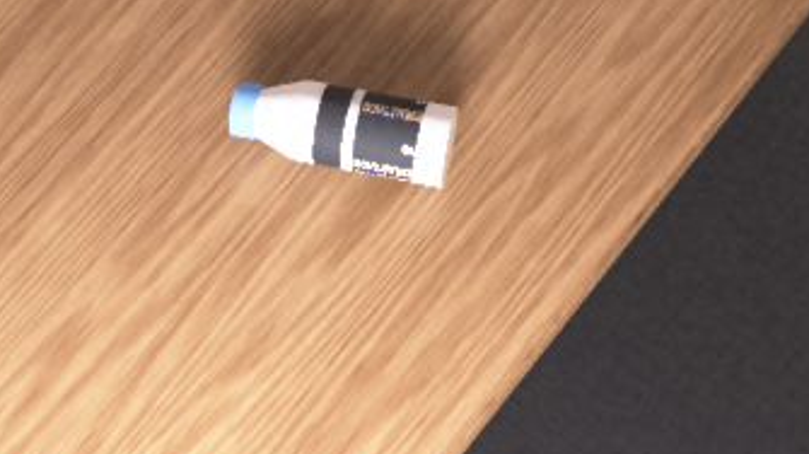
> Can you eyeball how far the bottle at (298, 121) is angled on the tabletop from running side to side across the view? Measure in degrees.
12
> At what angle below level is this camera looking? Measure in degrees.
70
